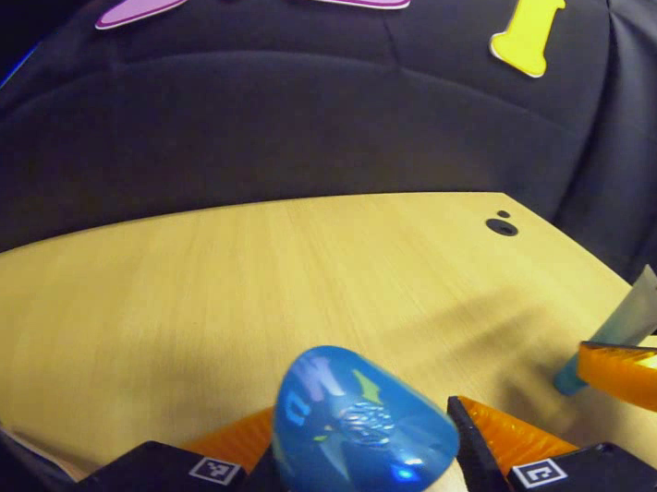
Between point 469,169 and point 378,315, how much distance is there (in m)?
0.34

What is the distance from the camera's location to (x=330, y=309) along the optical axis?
253mm

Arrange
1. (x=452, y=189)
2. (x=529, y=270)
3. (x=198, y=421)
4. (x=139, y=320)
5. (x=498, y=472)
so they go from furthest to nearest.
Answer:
1. (x=452, y=189)
2. (x=529, y=270)
3. (x=139, y=320)
4. (x=198, y=421)
5. (x=498, y=472)

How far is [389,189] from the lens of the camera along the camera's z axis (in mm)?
439

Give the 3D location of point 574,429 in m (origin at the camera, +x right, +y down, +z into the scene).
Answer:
(0.193, 0.171, 0.131)

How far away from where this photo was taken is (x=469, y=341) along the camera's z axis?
22.2 cm

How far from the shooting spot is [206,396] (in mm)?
177

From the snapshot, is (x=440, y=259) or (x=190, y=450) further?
(x=440, y=259)

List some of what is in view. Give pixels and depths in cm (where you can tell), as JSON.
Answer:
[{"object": "blue bottle", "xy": [360, 434], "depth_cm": 7.2}, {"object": "wooden counter", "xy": [208, 300], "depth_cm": 25.8}, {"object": "pale tube", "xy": [624, 323]}]

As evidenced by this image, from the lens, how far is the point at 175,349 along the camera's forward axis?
0.685ft

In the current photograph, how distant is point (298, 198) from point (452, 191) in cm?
26.1

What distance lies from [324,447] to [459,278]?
26.8cm

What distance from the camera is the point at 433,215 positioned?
1.335 ft

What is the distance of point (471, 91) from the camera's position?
1.091 ft

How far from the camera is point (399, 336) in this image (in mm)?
228

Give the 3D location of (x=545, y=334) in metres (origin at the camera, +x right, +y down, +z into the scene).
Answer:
(0.214, 0.099, 0.224)

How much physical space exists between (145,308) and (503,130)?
1.789 feet
